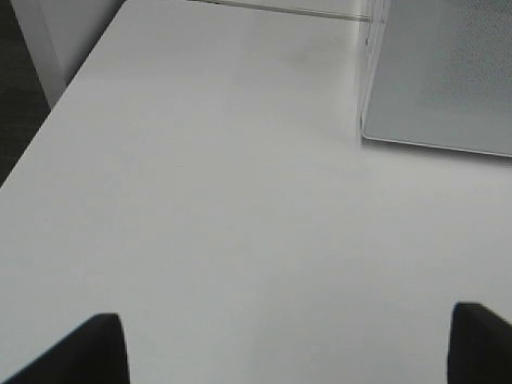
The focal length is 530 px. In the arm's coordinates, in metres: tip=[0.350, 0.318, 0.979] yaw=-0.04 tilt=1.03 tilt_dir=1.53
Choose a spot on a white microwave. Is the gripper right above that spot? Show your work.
White microwave: at (501, 68)
Going straight down, the gripper lands: below the picture
Offset right in the picture ≈ 0.178 m
Offset up in the picture ≈ 0.322 m
Picture right, in the arm's axes = (cos(yaw), sin(yaw)) = (cos(-0.04), sin(-0.04)) = (0.999, -0.040)
Picture up, in the arm's axes = (-sin(yaw), cos(yaw)) = (0.040, 0.999)
Move = offset right × picture right + offset up × picture up = 0.178 × (0.999, -0.040) + 0.322 × (0.040, 0.999) = (0.191, 0.315) m
New position = tip + move = (0.350, 0.318) + (0.191, 0.315) = (0.541, 0.633) m
Distance to move = √(0.191² + 0.315²) = 0.368 m
Lined up (within 0.02 m)? 0.368 ≥ 0.02, so no
